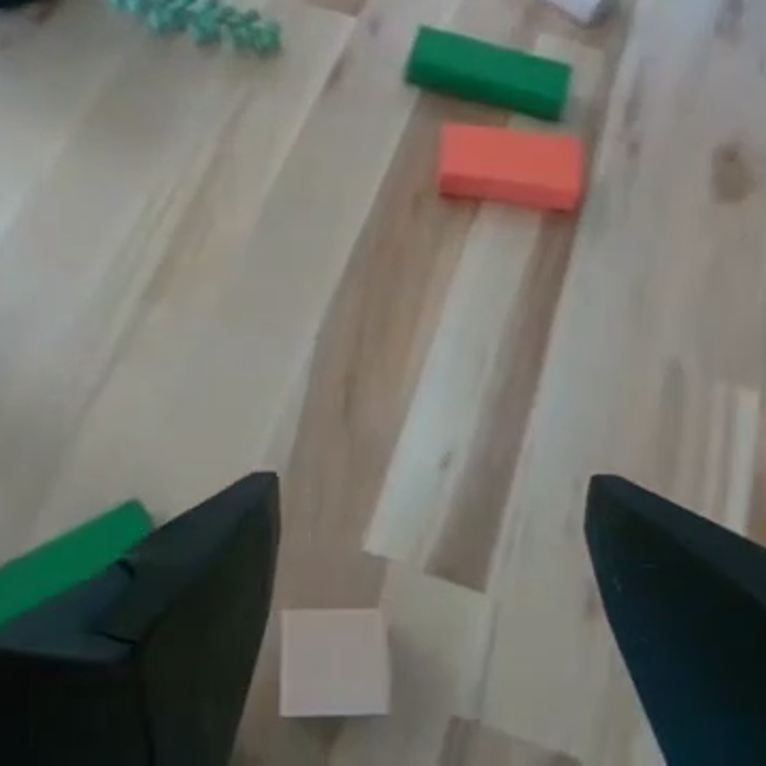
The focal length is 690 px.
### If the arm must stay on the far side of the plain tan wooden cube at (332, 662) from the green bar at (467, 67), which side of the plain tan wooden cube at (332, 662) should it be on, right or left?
left

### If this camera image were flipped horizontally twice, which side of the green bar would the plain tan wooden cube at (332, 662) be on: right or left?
left

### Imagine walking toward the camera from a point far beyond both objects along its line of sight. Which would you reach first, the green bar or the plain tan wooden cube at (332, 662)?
the green bar

